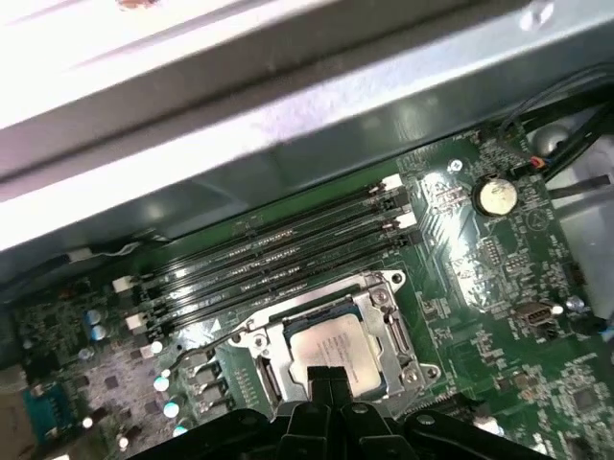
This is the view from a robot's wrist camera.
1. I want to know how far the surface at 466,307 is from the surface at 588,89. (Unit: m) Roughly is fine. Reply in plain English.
Looks like 0.15 meters.
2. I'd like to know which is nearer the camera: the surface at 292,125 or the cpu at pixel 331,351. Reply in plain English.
The closer one is the surface at 292,125.
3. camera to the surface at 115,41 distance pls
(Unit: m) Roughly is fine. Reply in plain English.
Maybe 0.23 meters.
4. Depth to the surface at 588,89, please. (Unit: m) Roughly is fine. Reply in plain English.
The camera is 0.22 meters from the surface at 588,89.
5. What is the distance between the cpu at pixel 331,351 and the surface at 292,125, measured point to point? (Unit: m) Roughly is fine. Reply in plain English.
Roughly 0.16 meters in a straight line.
